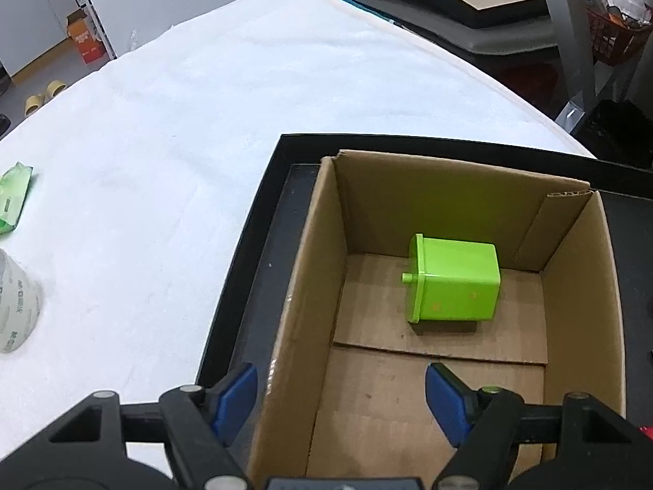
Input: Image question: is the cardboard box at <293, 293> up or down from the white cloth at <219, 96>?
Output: down
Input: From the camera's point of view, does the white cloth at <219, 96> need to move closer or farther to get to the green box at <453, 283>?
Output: closer
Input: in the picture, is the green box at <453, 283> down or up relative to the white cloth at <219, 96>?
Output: down
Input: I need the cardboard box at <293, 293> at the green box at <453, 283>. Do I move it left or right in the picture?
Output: right
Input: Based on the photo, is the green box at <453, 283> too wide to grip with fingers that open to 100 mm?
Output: no
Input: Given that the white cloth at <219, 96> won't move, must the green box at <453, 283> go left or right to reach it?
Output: left
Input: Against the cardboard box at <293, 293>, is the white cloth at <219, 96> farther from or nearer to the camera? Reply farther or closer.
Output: farther
